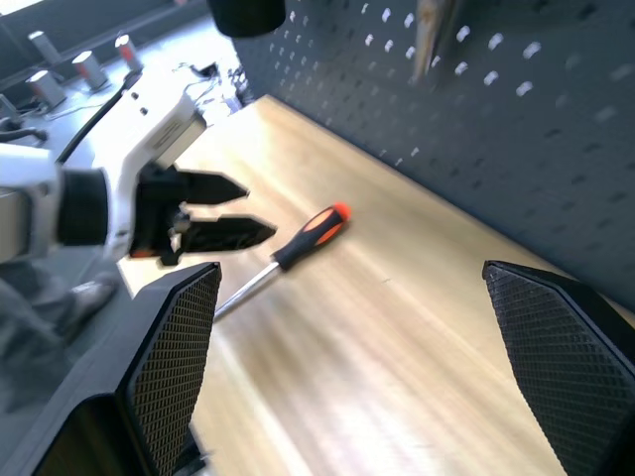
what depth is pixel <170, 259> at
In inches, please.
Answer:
~10.4 inches
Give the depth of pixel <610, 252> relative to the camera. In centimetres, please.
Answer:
~24.9 centimetres
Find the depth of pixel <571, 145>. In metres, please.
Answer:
~0.228 metres
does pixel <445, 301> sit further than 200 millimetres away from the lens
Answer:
yes
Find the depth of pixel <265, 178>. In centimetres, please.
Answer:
~45.1 centimetres
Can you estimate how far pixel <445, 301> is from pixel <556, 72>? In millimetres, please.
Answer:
~170 millimetres
